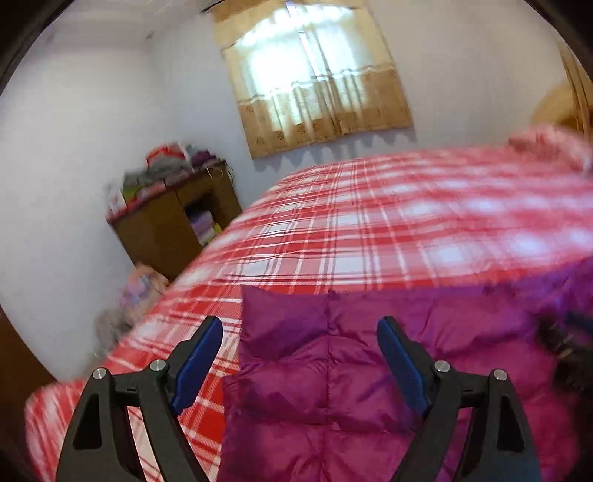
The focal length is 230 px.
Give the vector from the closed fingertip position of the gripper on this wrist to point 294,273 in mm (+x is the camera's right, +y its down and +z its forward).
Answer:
(-6, -5, 221)

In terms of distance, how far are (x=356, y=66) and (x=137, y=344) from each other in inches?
81.71

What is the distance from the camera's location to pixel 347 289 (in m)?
0.288

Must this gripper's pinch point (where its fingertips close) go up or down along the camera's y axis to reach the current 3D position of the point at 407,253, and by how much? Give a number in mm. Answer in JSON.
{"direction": "up", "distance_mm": 36}

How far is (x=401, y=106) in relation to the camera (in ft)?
4.593

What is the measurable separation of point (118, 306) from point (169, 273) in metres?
0.527

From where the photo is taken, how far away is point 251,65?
1.497 m

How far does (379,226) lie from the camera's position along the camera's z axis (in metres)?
0.402

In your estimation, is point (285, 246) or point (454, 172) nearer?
point (285, 246)

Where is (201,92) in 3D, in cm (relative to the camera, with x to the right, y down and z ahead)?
(-97.6, -162.4, 171.7)

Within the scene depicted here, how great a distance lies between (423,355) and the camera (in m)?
0.073

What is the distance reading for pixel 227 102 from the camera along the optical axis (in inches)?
68.81

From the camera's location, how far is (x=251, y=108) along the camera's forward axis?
1718 millimetres

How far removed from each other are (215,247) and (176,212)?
3.727 feet

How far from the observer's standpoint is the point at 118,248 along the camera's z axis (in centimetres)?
135.4

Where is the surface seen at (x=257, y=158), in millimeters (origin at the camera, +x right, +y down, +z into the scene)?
(-393, -909, 2008)

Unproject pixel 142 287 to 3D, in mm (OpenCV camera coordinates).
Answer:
(-1052, 219, 1266)

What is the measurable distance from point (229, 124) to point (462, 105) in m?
2.105

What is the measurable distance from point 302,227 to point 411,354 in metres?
0.434

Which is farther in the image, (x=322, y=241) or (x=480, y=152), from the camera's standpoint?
(x=480, y=152)

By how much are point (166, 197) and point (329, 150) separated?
53.50 inches

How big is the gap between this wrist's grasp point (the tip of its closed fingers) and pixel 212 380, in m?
0.156

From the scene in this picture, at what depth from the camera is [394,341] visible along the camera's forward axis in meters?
0.086

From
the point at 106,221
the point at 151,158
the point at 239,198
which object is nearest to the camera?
the point at 106,221

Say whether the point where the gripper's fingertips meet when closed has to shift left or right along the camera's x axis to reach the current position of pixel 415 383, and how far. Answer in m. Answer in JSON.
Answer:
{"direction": "right", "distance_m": 0.041}

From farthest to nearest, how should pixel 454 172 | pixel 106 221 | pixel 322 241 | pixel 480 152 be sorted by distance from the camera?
pixel 106 221
pixel 480 152
pixel 454 172
pixel 322 241

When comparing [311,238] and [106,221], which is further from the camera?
[106,221]
